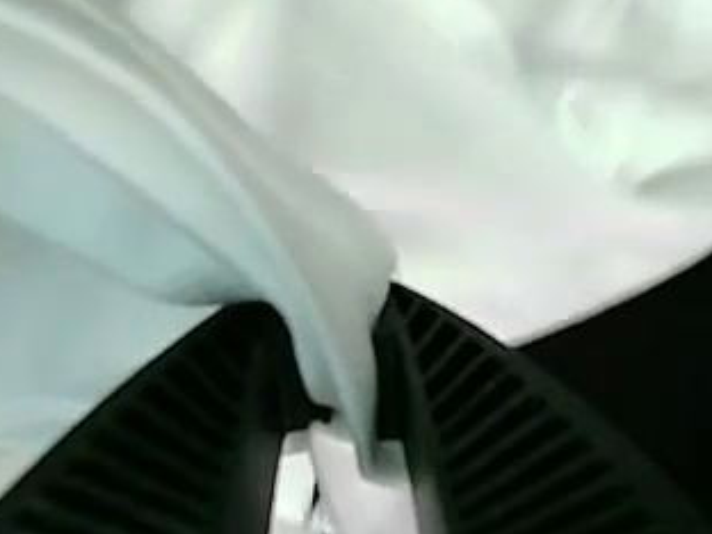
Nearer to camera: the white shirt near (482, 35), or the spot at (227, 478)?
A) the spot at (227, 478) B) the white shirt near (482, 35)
A)
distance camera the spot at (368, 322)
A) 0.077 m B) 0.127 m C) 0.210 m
B)
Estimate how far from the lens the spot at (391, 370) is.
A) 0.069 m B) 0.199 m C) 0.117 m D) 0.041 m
C)
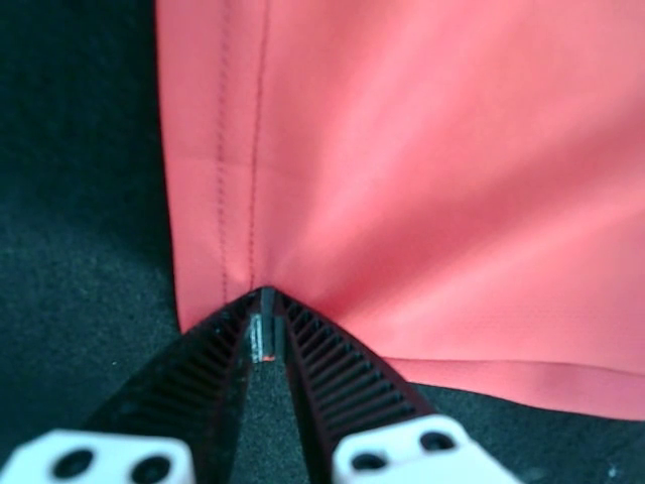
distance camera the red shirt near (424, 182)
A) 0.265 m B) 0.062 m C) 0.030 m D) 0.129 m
D)
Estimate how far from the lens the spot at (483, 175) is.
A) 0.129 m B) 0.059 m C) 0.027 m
A)
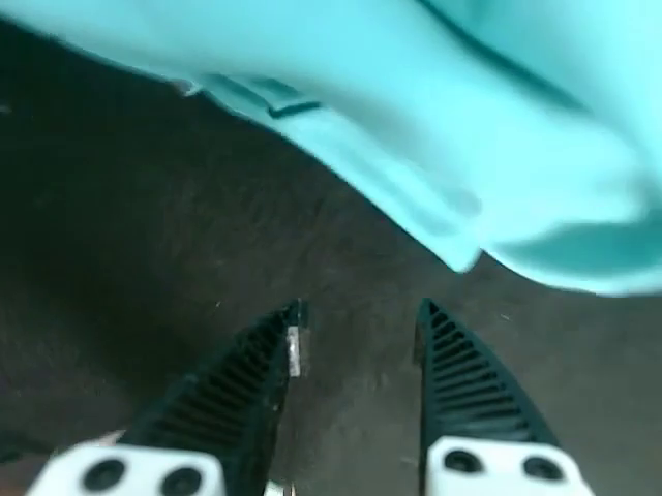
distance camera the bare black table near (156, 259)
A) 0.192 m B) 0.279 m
A)
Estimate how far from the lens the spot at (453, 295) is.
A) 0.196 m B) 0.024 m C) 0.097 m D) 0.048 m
A)
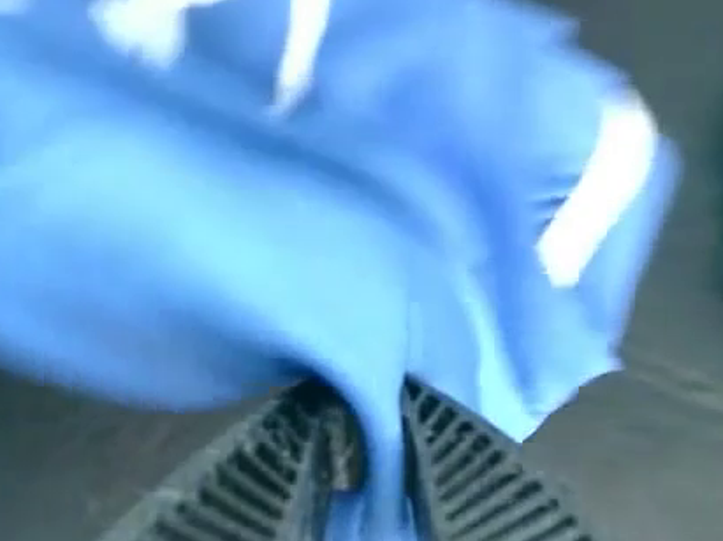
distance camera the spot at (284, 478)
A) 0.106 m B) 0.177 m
A)
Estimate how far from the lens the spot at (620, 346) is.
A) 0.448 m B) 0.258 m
B)
